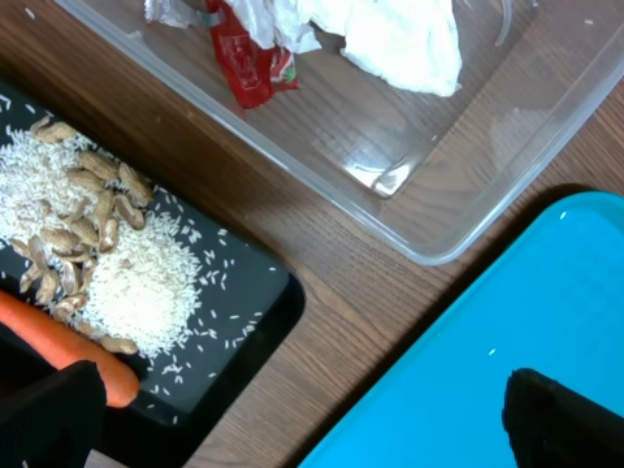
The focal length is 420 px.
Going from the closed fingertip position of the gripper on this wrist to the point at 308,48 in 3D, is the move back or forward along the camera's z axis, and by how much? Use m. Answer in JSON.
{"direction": "forward", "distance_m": 0.149}

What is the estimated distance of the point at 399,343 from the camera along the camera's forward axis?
329mm

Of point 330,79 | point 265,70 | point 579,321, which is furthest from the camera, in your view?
point 579,321

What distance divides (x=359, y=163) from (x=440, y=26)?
3.81 inches

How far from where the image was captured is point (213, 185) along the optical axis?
0.943 ft

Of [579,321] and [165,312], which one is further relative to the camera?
[579,321]

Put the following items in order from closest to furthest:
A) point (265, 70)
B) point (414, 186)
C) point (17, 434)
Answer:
1. point (17, 434)
2. point (265, 70)
3. point (414, 186)

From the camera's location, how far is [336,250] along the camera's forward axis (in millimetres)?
306

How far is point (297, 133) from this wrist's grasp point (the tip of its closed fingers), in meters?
0.212

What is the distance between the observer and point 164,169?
0.282 metres

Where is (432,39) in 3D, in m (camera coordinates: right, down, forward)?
(0.074, -0.120, 0.261)

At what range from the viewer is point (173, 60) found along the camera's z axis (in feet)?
0.855

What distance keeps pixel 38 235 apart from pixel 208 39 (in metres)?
0.171

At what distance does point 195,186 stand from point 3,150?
124 mm

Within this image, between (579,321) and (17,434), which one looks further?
(579,321)

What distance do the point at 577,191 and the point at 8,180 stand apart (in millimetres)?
392

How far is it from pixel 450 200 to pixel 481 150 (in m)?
0.040

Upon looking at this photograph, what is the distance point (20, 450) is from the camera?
0.068 meters

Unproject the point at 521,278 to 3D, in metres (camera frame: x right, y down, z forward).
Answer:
(0.157, 0.034, 0.317)

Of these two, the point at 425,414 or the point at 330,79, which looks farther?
the point at 425,414

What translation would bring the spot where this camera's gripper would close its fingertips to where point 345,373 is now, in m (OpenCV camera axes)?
(0.028, 0.076, 0.238)

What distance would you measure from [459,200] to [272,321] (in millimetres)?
160

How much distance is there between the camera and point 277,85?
0.796 ft

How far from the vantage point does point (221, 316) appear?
0.310m

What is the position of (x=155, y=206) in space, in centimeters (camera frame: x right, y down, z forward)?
(-10.6, -1.9, 28.4)

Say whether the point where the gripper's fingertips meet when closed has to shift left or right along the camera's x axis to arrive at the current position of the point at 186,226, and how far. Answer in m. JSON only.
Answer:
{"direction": "left", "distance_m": 0.084}

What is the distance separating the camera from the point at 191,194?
288mm
